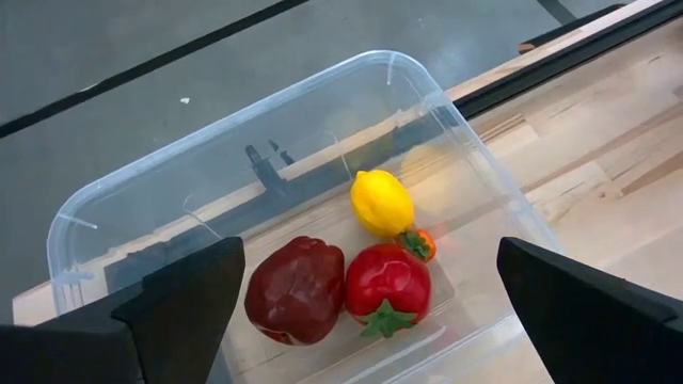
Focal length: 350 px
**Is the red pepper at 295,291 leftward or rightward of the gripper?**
left

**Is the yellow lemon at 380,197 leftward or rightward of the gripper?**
right

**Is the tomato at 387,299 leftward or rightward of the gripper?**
right

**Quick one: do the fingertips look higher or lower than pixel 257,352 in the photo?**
higher

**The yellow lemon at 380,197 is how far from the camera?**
roughly 29.9 cm

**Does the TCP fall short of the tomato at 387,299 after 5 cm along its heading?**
yep

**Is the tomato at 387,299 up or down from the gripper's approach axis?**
down

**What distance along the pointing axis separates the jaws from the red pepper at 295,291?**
roughly 12.1 cm

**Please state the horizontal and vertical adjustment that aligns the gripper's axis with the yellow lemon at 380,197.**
right 2.1 cm; down 4.9 cm

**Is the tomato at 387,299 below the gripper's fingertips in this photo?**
yep

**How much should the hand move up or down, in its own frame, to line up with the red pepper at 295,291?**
down 10.1 cm

